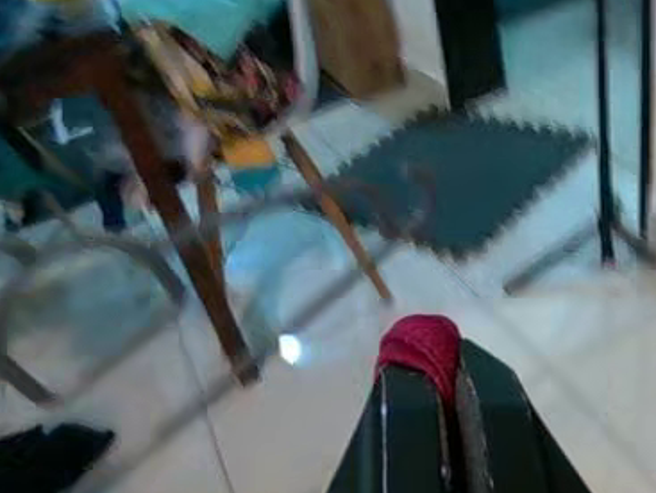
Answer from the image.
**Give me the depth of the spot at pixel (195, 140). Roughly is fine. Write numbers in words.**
One hundred ten centimetres.

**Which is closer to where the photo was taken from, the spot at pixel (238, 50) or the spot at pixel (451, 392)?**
The spot at pixel (451, 392).

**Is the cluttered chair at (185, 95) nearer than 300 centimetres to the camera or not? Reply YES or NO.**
YES.

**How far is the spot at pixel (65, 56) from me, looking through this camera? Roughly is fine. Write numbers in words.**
Ninety-seven centimetres.

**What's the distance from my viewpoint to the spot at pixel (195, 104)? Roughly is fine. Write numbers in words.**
One hundred seven centimetres.

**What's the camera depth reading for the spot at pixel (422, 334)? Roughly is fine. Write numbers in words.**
Ten centimetres.

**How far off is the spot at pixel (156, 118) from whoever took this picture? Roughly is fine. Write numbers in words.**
One hundred eight centimetres.

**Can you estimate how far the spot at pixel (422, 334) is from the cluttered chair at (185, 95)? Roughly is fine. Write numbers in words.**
One hundred one centimetres.

